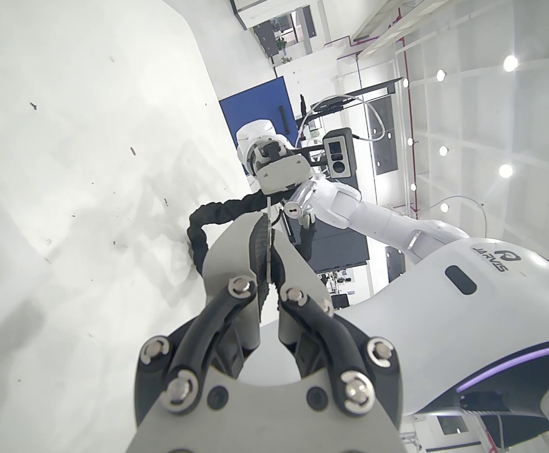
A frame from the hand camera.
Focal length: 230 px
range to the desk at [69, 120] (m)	0.22
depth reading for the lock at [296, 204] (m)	0.22
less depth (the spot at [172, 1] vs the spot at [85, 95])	spot at [85, 95]
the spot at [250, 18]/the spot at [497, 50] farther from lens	spot at [250, 18]
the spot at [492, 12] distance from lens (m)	2.89
